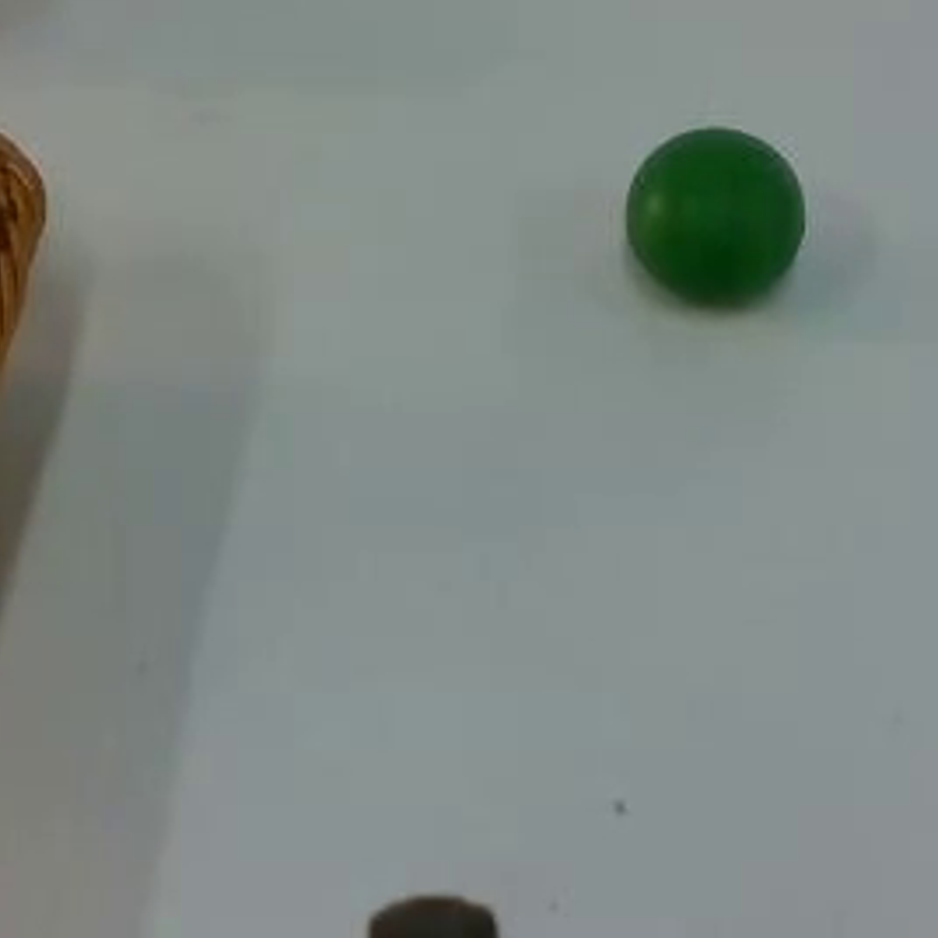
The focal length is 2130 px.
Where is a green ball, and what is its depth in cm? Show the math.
Pixel: (719, 218)
Endpoints: (626, 196), (803, 240)
Span in the image = √((803 − 626)² + (240 − 196)²) = 182 px
Real span ≈ 4.4 cm
Depth = focal length × real span ÷ span in the image = 2130 × 4.4 ÷ 182 = 51.5 cm
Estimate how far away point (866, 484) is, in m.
0.499
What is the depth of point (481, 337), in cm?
53.9
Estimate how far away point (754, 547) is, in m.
0.490
